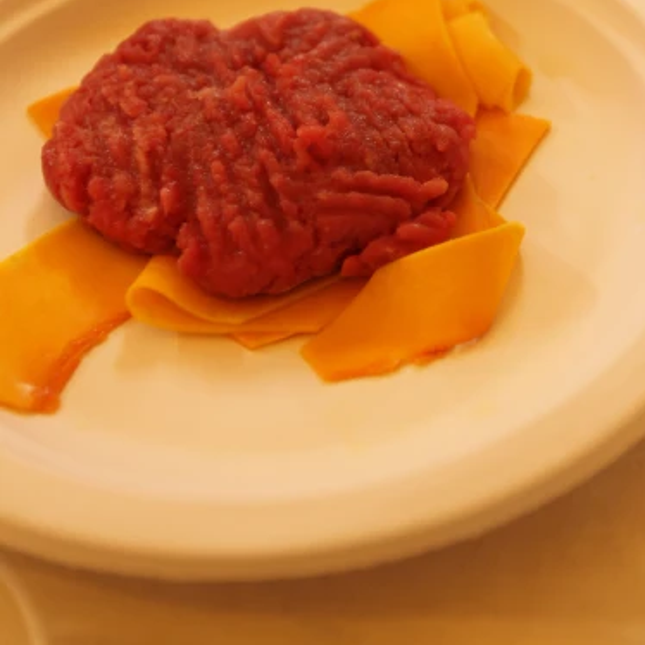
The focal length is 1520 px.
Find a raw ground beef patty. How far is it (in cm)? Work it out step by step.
Position in the image: (261, 149)
Endpoints: (50, 138), (468, 162)
Size in pixels = √((468 − 50)² + (162 − 138)²) = 419 px
Actual size ≈ 10.2 cm
Depth = focal length × actual size / size in pixels = 1520 × 10.2 / 419 = 37.0 cm
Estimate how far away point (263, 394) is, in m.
0.341
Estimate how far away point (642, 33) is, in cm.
39.9
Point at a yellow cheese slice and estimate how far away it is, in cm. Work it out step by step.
Position in the image: (231, 316)
Endpoints: (128, 300), (338, 313)
Size in pixels = √((338 − 128)² + (313 − 300)²) = 210 px
Actual size ≈ 4.9 cm
Depth = focal length × actual size / size in pixels = 1520 × 4.9 / 210 = 35.5 cm
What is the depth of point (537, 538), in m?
0.329
